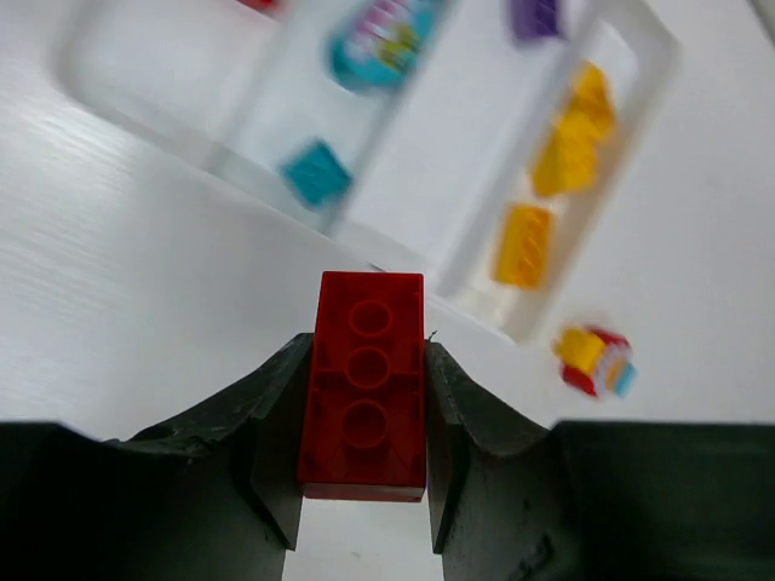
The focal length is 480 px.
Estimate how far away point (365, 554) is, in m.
0.40
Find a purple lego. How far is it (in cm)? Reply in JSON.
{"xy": [534, 17], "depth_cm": 32.5}
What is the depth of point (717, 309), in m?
0.54
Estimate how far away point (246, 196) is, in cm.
29.6
